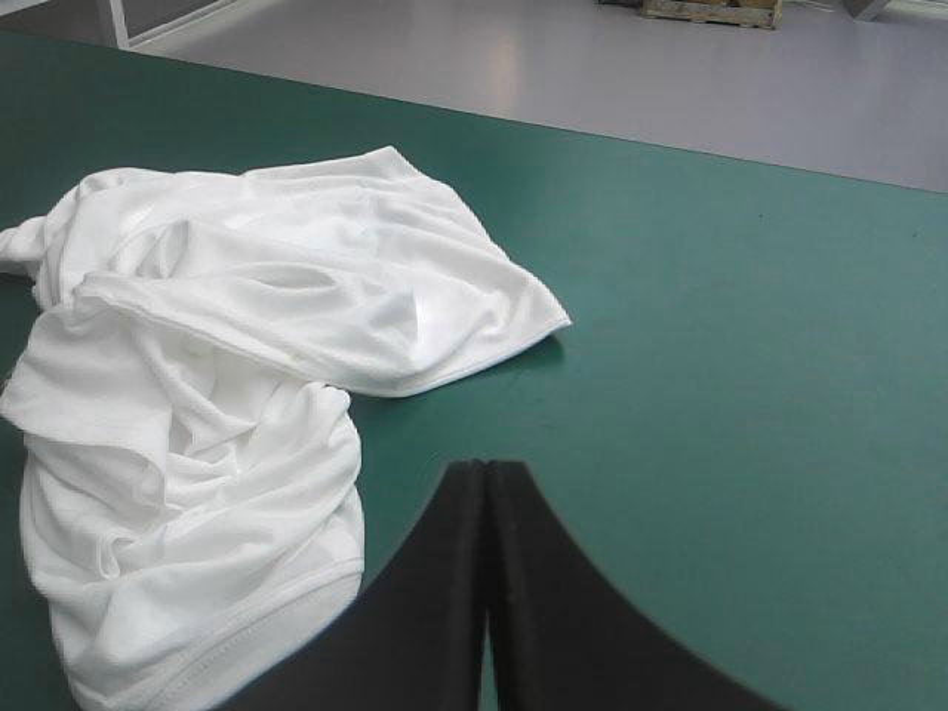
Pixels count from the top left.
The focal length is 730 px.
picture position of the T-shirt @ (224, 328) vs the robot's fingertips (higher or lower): higher
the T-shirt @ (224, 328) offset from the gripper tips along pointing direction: 9.1 in
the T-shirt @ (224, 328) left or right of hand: left
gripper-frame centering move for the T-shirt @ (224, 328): left: 4.9 in, down: 2.2 in
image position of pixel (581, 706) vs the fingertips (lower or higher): lower
